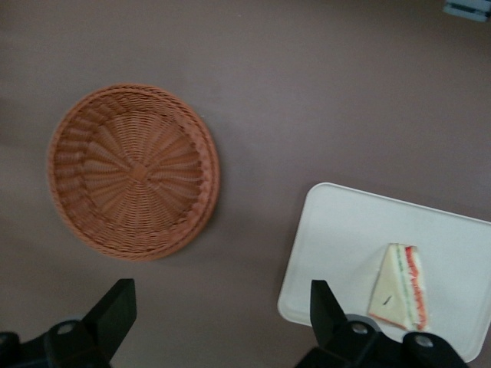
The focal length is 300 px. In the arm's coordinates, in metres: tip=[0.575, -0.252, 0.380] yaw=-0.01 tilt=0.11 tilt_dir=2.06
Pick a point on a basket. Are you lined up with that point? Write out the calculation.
Basket: pixel (135, 170)
Where the gripper would land: (250, 201)
Error right in the image ≈ -0.204 m
Error up in the image ≈ 0.059 m
Image right, in the arm's axes = (cos(yaw), sin(yaw)) = (cos(-0.01), sin(-0.01)) = (1.000, -0.010)
Image up, in the arm's axes = (-sin(yaw), cos(yaw)) = (0.010, 1.000)
Move = error right × image right + error up × image up = -0.204 × (1.000, -0.010) + 0.059 × (0.010, 1.000) = (-0.203, 0.061) m
Target = tip + move = (0.575, -0.252) + (-0.203, 0.061) = (0.372, -0.191) m
Distance to move = √((-0.203)² + 0.061²) = 0.212 m
Lined up (within 0.02 m)? 0.212 ≥ 0.02, so no
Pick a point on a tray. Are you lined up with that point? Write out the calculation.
Tray: pixel (337, 230)
Where the gripper would land: (250, 201)
Error right in the image ≈ 0.156 m
Error up in the image ≈ -0.052 m
Image right, in the arm's axes = (cos(yaw), sin(yaw)) = (cos(-0.01), sin(-0.01)) = (1.000, -0.010)
Image up, in the arm's axes = (-sin(yaw), cos(yaw)) = (0.010, 1.000)
Move = error right × image right + error up × image up = 0.156 × (1.000, -0.010) + (-0.052) × (0.010, 1.000) = (0.155, -0.054) m
Target = tip + move = (0.575, -0.252) + (0.155, -0.054) = (0.730, -0.306) m
Distance to move = √(0.155² + (-0.054)²) = 0.164 m
Lined up (within 0.02 m)? 0.164 ≥ 0.02, so no
